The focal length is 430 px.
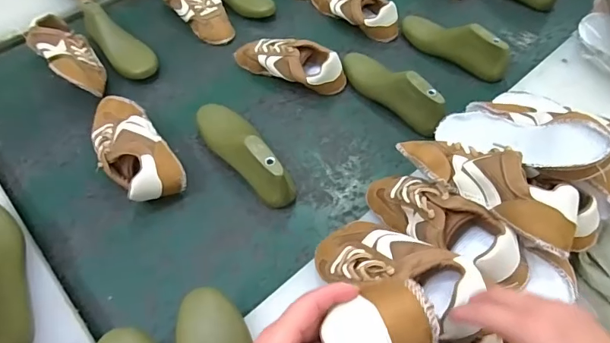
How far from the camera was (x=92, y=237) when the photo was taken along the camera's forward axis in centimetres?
69.6

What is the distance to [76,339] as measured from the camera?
55.9 cm

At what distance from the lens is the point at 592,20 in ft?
2.530

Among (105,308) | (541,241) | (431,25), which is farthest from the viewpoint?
(431,25)

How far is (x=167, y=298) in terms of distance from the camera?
62.1 centimetres

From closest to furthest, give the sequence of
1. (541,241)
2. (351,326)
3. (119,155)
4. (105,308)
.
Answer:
(351,326)
(541,241)
(105,308)
(119,155)

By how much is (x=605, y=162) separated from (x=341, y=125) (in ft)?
1.485

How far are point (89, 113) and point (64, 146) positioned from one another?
0.254 ft

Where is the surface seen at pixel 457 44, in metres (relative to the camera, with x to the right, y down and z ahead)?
(0.312, -0.260, 0.844)

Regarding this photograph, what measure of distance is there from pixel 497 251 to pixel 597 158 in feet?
0.501

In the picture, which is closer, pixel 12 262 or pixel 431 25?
pixel 12 262

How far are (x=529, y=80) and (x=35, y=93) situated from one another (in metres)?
0.972

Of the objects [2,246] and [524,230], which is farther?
[2,246]

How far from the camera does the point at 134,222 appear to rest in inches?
27.89

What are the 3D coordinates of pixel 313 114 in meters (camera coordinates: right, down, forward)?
(0.018, -0.112, 0.830)

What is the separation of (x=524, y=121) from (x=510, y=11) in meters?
0.594

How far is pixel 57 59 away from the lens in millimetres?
837

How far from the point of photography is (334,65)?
2.676 feet

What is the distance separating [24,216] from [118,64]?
348 mm

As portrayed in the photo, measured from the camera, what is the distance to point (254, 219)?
68.9 cm

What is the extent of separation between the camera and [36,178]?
0.774 metres

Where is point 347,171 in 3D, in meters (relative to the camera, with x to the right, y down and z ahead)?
(0.075, 0.000, 0.736)

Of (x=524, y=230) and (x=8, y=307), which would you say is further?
(x=8, y=307)
